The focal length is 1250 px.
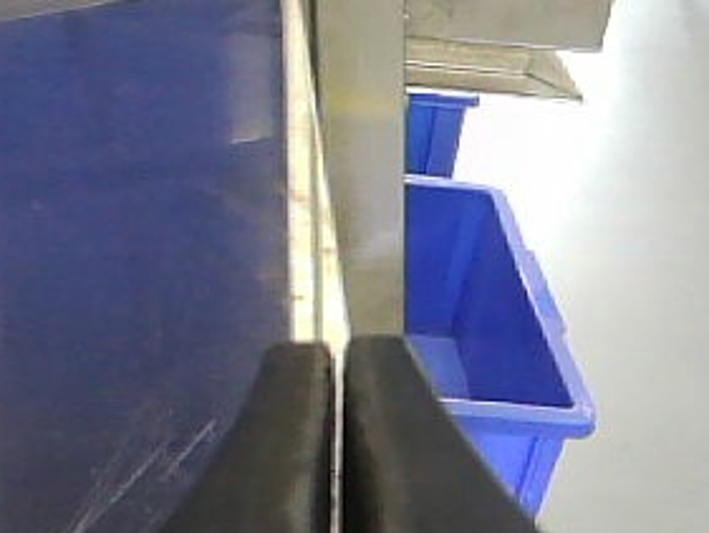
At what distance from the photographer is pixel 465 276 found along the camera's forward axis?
128.5 centimetres

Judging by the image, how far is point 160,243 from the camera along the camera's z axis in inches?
16.48

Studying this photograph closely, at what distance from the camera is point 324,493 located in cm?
9.4

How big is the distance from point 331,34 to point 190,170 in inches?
8.11

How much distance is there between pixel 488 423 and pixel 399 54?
1.545ft

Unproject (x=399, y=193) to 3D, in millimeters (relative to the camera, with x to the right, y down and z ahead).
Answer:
(25, -40, 696)

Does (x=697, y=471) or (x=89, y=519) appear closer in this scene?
(x=89, y=519)

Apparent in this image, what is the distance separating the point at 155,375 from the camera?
14.15 inches

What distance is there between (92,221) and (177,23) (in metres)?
0.180

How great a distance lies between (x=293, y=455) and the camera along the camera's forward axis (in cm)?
9.5

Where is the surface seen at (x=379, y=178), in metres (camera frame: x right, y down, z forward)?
(0.014, -0.048, 0.690)

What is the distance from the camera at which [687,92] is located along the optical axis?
7.180 feet

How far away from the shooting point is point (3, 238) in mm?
420

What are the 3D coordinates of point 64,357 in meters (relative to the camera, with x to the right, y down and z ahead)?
(-0.084, 0.026, 0.365)

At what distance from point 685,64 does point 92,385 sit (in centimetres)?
208.0

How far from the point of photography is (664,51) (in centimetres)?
231.8

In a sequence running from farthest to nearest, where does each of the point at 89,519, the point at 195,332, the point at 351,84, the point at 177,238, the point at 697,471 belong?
the point at 697,471 > the point at 351,84 > the point at 177,238 > the point at 195,332 > the point at 89,519

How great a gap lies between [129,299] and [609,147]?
1719 millimetres

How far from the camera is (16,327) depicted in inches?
14.87

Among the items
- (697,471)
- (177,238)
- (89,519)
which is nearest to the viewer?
(89,519)

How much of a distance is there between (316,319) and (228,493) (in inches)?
11.49
